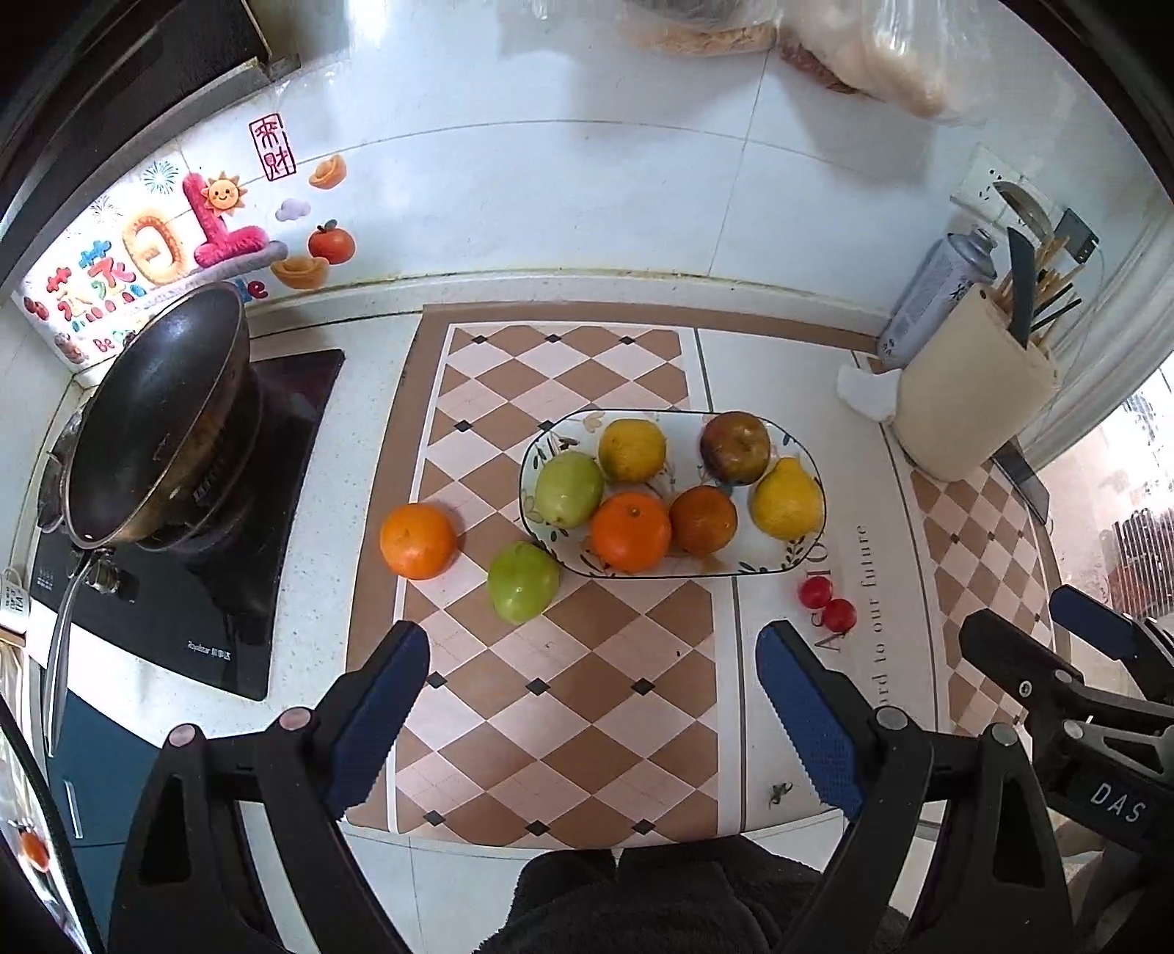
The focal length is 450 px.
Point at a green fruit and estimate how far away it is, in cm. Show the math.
Pixel: (522, 582)
Edge pixels: (494, 609), (549, 554)
Span in the image = √((549 - 494)² + (609 - 554)²) = 78 px
Physical span ≈ 5.9 cm
Distance = focal length · physical span / span in the image = 450 · 5.9 / 78 = 34.0 cm
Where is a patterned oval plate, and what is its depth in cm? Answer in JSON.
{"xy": [763, 562], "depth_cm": 36.2}
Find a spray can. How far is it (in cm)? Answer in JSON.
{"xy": [932, 293], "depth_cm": 37.9}
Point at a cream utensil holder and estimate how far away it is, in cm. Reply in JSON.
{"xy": [969, 387], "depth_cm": 32.6}
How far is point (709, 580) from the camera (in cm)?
37.5
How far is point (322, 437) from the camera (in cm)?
41.9
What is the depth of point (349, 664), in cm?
32.7
